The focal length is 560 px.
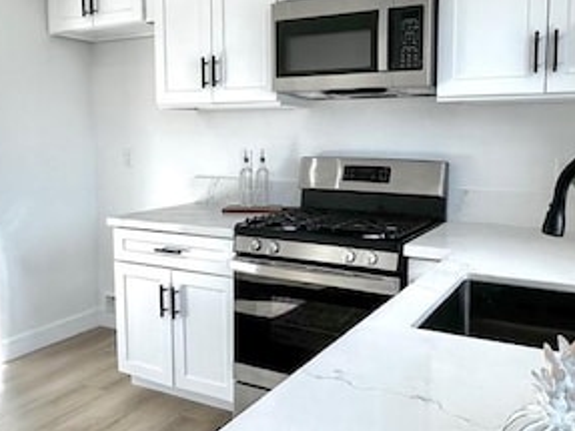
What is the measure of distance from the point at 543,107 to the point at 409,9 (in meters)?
0.75

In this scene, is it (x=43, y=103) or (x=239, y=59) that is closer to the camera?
(x=239, y=59)

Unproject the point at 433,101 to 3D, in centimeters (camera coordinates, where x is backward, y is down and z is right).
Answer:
(-255, -54, 69)

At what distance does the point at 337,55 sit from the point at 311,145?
0.72 metres

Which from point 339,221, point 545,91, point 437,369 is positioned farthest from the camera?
point 339,221

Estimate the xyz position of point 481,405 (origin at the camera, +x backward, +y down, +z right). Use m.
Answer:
(-0.81, 0.28, 0.29)

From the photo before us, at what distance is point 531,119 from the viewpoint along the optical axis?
7.67 ft

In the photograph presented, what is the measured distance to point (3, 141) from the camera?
3193mm

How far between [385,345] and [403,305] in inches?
10.2

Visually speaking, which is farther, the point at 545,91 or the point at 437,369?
the point at 545,91

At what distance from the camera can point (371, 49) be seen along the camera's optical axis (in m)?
2.18

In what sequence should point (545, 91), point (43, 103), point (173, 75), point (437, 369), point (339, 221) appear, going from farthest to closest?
1. point (43, 103)
2. point (173, 75)
3. point (339, 221)
4. point (545, 91)
5. point (437, 369)

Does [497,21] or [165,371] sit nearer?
[497,21]

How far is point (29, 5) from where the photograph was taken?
10.6 ft

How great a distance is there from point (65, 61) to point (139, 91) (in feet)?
1.57

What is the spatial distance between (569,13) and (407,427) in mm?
1723

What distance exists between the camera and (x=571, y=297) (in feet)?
4.98

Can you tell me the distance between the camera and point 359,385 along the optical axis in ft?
2.89

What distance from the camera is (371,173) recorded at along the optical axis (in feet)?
8.64

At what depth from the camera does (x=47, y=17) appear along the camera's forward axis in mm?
3347

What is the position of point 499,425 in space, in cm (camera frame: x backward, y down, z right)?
(-76, 29, 29)

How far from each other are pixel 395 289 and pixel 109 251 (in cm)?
242

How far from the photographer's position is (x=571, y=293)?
151cm
